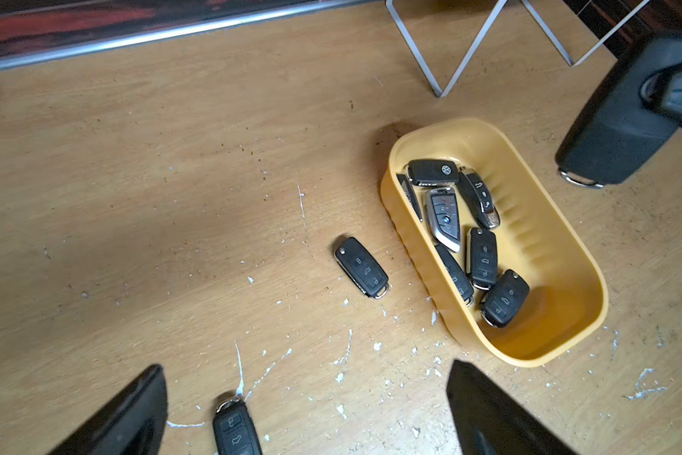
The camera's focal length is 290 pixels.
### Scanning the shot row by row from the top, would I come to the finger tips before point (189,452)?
Yep.

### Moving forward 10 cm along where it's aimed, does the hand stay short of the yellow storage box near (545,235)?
yep

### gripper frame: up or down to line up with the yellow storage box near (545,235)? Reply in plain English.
You'd move down.

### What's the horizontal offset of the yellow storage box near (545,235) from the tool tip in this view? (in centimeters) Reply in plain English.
Roughly 27.7 cm to the right.

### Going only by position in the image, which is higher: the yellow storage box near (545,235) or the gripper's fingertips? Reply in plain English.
The yellow storage box near (545,235) is higher in the image.

